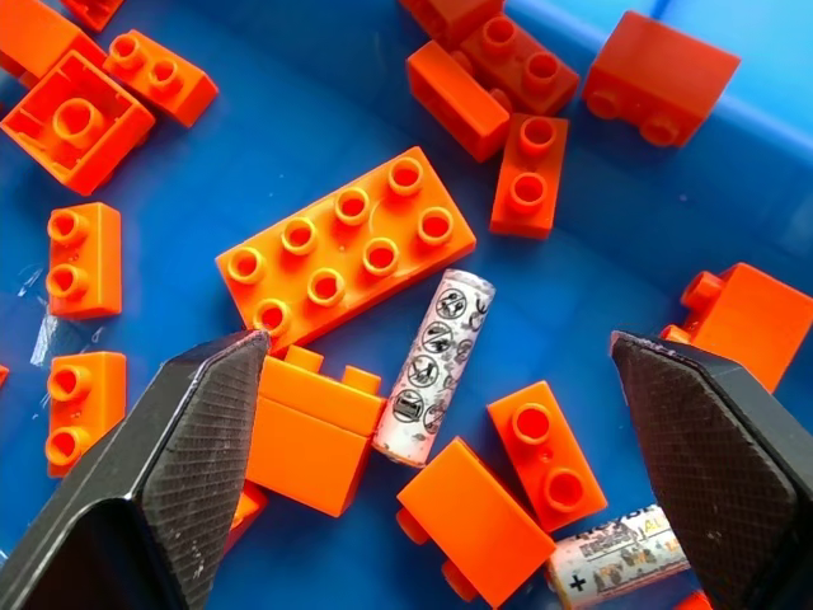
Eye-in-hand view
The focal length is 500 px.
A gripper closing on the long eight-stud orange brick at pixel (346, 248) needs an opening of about three centimetres.
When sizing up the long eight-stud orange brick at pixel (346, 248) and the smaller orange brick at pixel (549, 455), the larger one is the long eight-stud orange brick.
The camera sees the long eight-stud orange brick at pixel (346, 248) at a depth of thirteen centimetres.
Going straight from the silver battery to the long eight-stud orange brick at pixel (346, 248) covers four centimetres.
